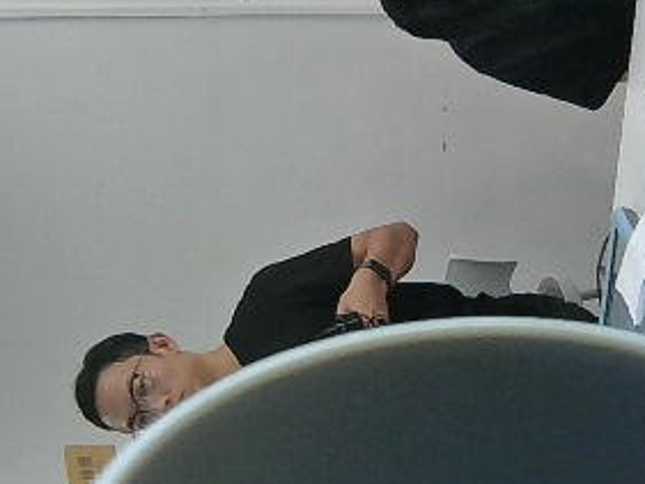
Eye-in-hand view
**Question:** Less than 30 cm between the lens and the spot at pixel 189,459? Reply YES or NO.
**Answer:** YES

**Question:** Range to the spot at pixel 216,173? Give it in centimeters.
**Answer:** 273.8 cm

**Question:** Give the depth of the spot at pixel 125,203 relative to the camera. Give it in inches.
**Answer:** 109.4 in

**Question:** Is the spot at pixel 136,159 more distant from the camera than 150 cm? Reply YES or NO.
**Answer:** YES

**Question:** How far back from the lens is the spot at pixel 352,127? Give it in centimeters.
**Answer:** 268.2 cm

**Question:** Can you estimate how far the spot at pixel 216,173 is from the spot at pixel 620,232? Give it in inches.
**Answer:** 61.6 in

